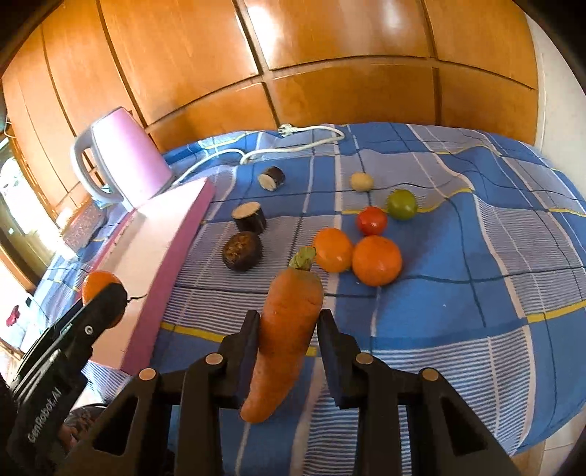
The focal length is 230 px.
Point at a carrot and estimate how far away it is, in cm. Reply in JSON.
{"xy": [292, 308], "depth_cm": 10.7}
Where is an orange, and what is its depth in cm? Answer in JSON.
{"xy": [377, 261], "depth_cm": 15.2}
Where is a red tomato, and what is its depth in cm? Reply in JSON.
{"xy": [371, 220], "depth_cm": 19.5}
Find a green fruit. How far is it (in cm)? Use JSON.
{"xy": [401, 204], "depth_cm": 19.6}
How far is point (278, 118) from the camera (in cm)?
46.3
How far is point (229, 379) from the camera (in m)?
0.07
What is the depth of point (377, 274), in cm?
15.2
